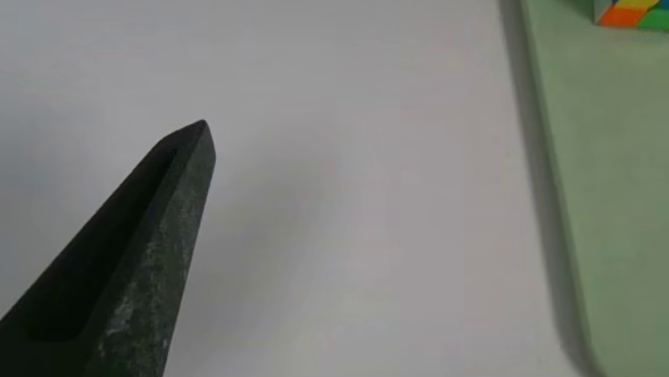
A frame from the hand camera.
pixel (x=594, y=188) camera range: 27.4 centimeters
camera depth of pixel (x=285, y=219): 26.9 centimeters
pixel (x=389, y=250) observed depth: 26.7 centimeters
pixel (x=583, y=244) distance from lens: 26.7 centimeters
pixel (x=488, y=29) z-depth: 29.2 centimeters
